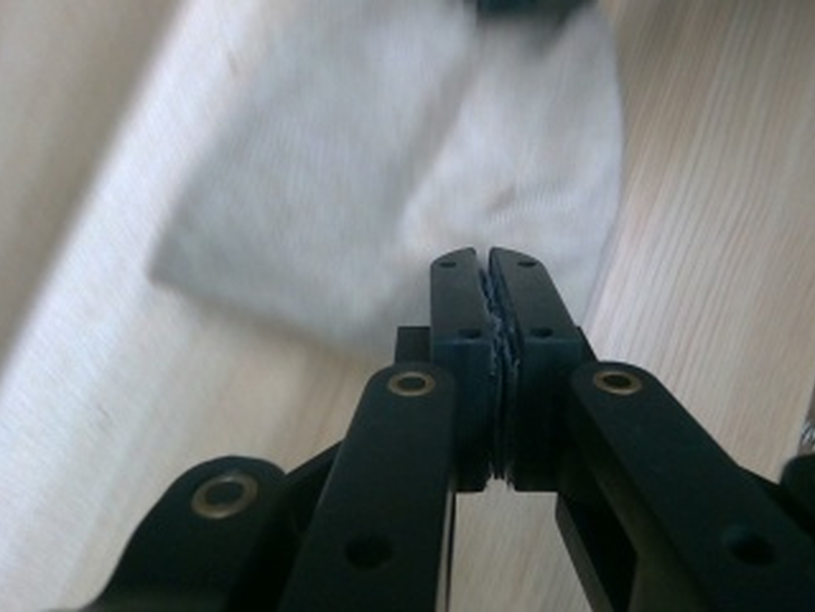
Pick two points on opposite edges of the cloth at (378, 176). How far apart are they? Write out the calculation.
Real size ≈ 9.7 cm
Opposite edges: (199, 167), (619, 189)
Size in pixels = sqrt((619 - 199)^2 + (189 - 167)^2) = 421 px
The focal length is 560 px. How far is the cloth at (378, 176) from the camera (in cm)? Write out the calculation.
Distance = focal length * real size / size in pixels = 560 * 9.7 / 421 = 12.9 cm
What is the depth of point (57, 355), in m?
0.113
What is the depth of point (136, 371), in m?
0.115
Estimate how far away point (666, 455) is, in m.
0.060
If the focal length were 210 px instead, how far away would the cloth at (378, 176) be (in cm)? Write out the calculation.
Distance = focal length * real size / size in pixels = 210 * 9.7 / 421 = 4.8 cm
